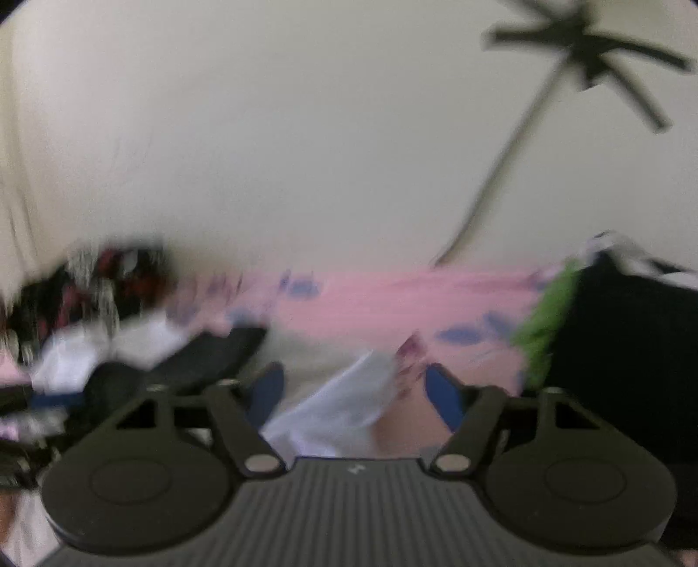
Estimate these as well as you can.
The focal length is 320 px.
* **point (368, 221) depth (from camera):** 13.1 in
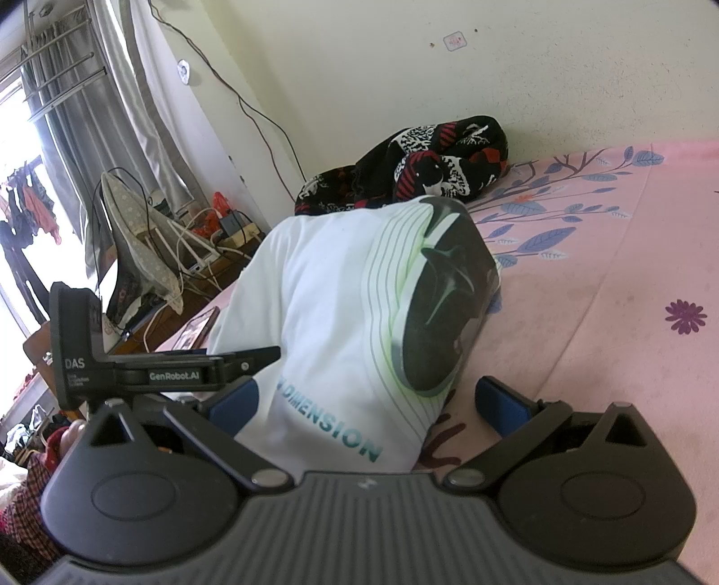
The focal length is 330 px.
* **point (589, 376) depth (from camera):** 5.0 in
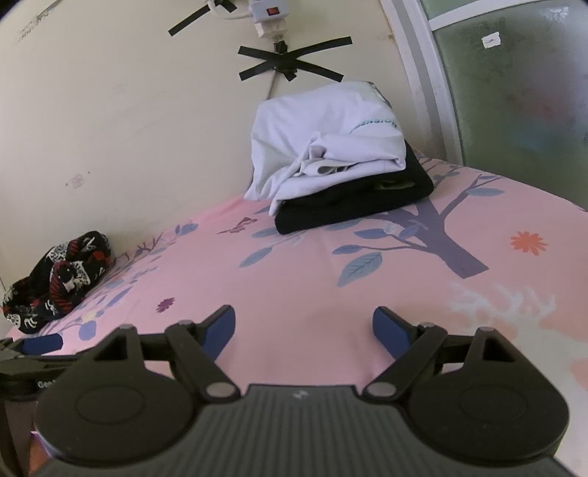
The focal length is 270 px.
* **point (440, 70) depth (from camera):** 15.3 in
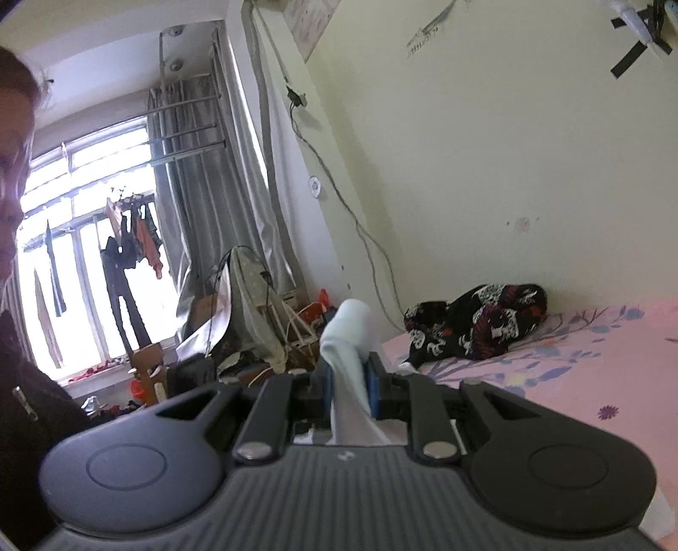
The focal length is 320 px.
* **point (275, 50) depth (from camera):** 41.8 in
